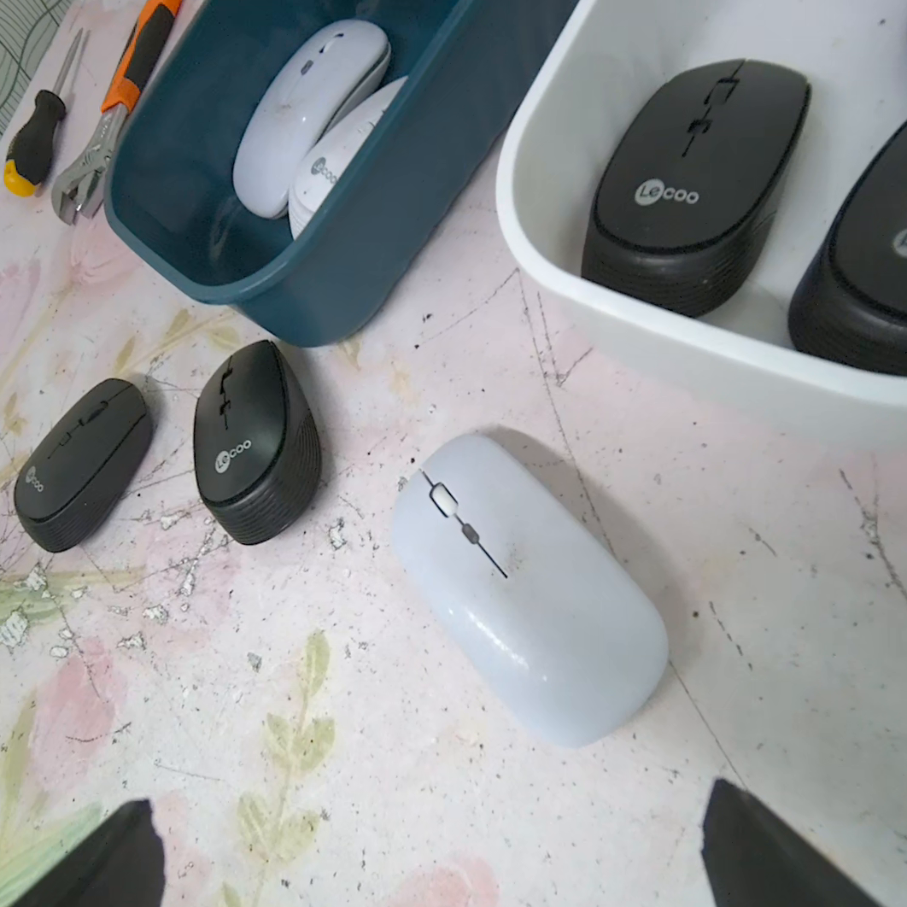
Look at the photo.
gripper tip distance to the white mouse @ (541, 609)	9.6 cm.
